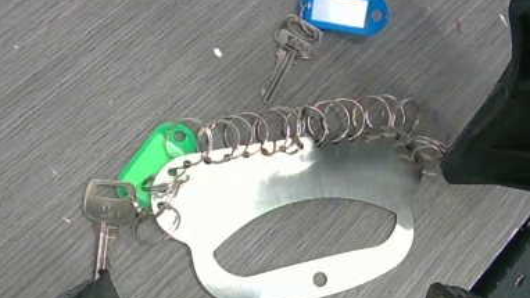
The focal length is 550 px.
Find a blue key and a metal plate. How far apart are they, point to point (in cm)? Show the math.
Blue key: pixel (342, 10), depth ≈ 29.2 cm
Metal plate: pixel (314, 194), depth ≈ 28.5 cm
Offset across the image ≈ 10.1 cm
Depth offset = 29.2 − 28.5 = 0.7 cm
Straight-line distance = √(offset across the image² + depth offset²) = √(10.1² + 0.7²) = 10.1 cm
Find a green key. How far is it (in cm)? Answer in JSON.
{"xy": [150, 160], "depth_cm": 26.1}
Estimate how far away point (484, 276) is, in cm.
31.3
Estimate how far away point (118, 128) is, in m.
0.261
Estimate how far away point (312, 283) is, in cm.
27.9
